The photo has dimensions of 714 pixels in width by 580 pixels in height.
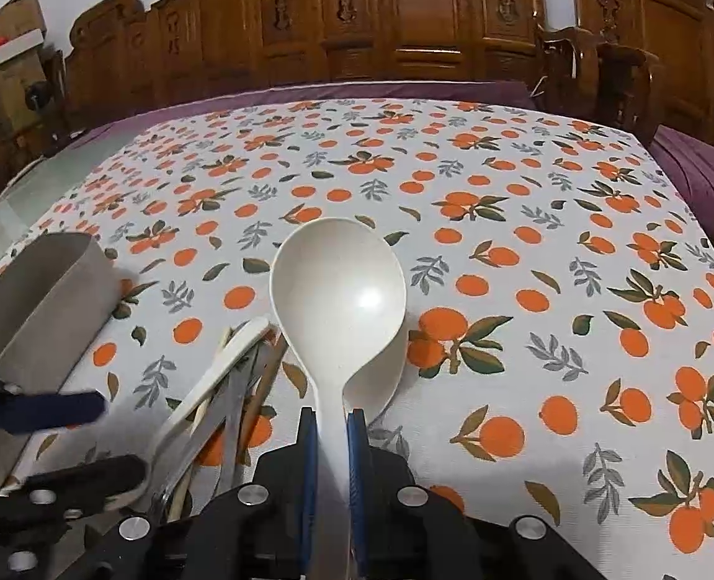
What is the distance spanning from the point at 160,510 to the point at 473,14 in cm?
125.7

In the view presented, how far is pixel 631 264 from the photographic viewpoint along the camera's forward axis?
0.233m

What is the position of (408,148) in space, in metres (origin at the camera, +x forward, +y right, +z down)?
(0.383, 0.055, -0.150)

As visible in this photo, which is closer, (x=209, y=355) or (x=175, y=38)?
(x=209, y=355)

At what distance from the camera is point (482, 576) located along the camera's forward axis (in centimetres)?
5.0

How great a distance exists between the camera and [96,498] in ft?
0.321

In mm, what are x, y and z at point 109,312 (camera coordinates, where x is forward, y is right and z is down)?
(245, -186, 13)

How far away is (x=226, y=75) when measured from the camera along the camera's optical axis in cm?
118.1

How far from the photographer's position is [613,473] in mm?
135

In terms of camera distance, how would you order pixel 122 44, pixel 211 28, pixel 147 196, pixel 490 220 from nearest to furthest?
pixel 490 220
pixel 147 196
pixel 211 28
pixel 122 44

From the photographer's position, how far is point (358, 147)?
1.301 ft

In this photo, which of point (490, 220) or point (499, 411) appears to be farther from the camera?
point (490, 220)

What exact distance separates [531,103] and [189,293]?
92.5cm

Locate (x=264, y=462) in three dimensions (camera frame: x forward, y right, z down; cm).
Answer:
(8.9, -2.3, 4.4)

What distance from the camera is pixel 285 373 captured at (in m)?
0.196

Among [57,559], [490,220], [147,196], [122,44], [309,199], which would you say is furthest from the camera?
[122,44]

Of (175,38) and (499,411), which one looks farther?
(175,38)

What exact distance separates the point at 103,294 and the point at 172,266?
0.062 m

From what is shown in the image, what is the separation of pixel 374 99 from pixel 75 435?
557 mm

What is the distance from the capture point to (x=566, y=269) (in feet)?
0.765

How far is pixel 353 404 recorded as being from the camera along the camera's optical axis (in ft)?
0.459

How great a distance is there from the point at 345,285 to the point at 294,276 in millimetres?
21

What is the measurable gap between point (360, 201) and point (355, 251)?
0.167 meters
